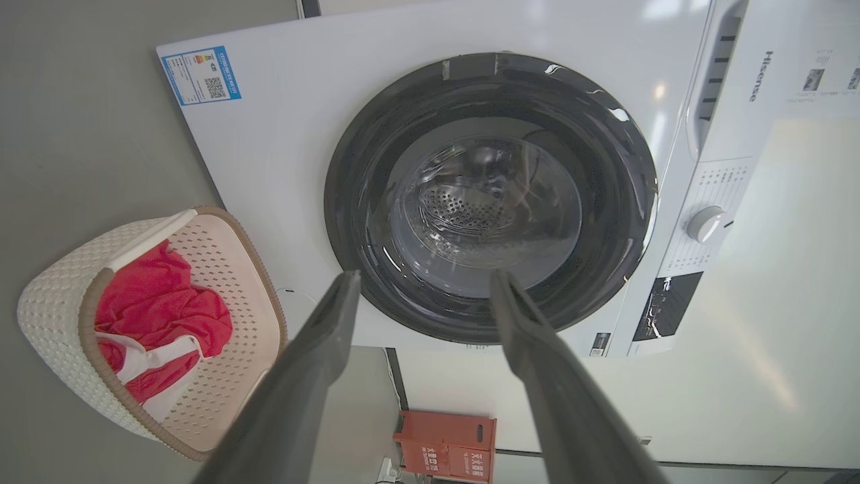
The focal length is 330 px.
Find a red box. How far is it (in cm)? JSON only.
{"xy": [446, 447], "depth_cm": 160.5}
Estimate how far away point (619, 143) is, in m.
0.435
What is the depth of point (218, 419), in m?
0.454
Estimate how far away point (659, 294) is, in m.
0.558
